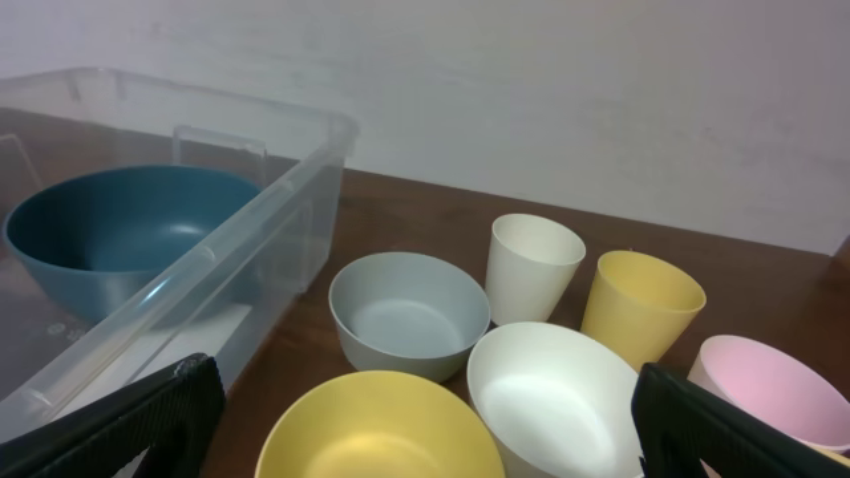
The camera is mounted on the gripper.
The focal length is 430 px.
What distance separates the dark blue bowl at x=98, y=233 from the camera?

approximately 35 centimetres

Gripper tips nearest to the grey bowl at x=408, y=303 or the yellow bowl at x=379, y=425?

the yellow bowl

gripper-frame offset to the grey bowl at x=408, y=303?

1 centimetre left / 14 centimetres down / 25 centimetres forward

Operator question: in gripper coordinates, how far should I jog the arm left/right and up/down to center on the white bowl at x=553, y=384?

10 centimetres right / 16 centimetres down

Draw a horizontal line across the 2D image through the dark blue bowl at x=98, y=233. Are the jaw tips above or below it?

below

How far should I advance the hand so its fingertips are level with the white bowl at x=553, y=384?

approximately 17 centimetres

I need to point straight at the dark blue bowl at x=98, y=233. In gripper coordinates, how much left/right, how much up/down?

27 centimetres left / 7 centimetres down

